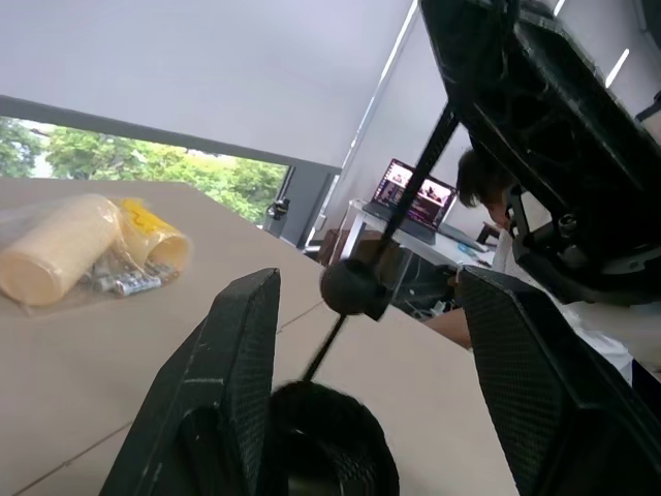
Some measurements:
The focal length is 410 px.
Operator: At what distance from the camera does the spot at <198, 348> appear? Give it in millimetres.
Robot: It's about 67 mm away.
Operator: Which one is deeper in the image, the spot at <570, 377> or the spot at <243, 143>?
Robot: the spot at <243, 143>
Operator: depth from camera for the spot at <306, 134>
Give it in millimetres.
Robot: Maybe 1123 mm.
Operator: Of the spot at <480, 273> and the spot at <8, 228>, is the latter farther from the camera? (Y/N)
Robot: Y
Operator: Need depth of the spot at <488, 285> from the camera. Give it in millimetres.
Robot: 87 mm or so.
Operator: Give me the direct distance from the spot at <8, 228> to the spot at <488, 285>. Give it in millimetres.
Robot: It comes to 401 mm.
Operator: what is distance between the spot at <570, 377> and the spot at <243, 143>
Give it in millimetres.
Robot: Looks like 920 mm.
